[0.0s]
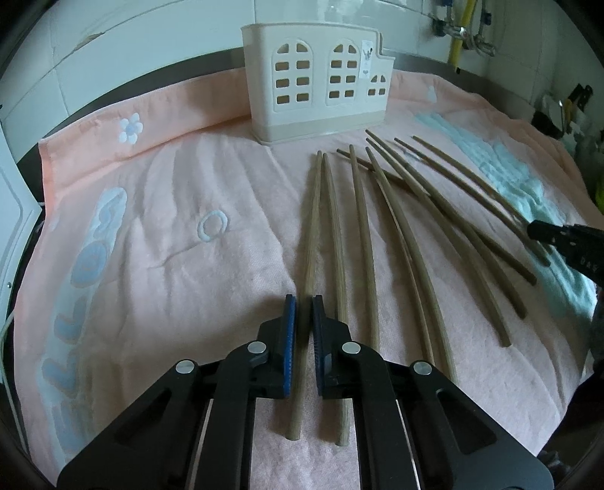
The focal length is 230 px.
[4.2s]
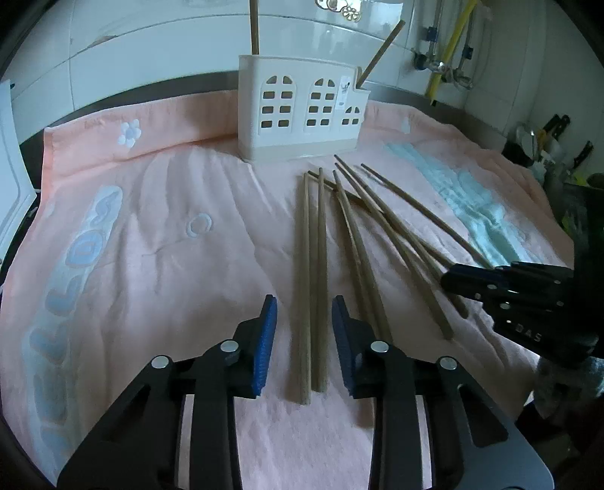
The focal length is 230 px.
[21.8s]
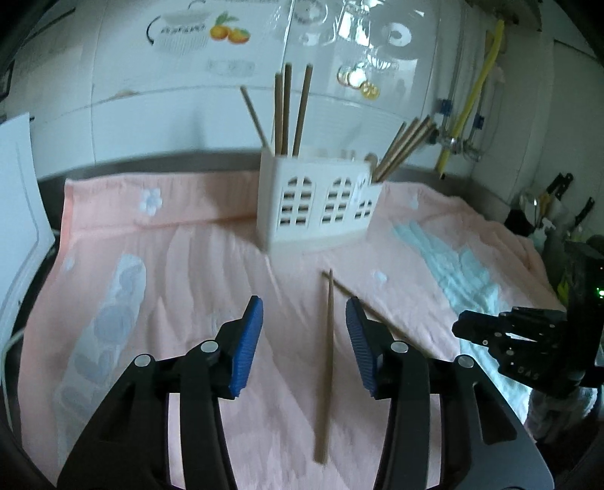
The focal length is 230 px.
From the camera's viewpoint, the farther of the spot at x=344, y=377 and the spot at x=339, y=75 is the spot at x=339, y=75.
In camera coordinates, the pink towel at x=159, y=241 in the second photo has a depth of 0.18 meters.
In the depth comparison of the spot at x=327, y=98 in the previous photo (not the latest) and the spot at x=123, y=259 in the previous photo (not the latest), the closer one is the spot at x=123, y=259 in the previous photo (not the latest).
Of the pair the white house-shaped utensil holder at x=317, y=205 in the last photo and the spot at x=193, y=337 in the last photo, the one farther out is the white house-shaped utensil holder at x=317, y=205 in the last photo.
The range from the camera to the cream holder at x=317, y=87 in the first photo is 0.21 meters.
